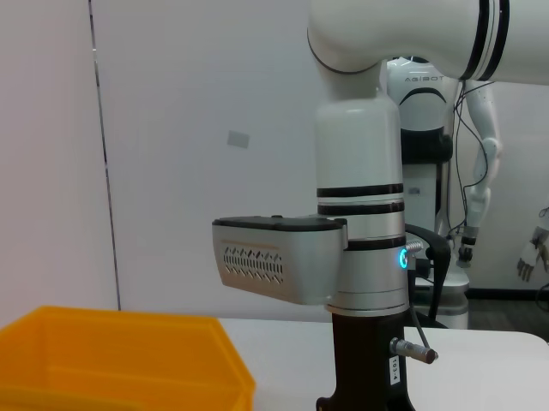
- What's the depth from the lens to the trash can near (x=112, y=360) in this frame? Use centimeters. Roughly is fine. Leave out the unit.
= 49
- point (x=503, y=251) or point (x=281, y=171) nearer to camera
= point (x=281, y=171)
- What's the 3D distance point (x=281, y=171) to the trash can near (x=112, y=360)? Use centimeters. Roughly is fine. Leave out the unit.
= 34
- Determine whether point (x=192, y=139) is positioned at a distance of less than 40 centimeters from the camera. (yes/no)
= No.
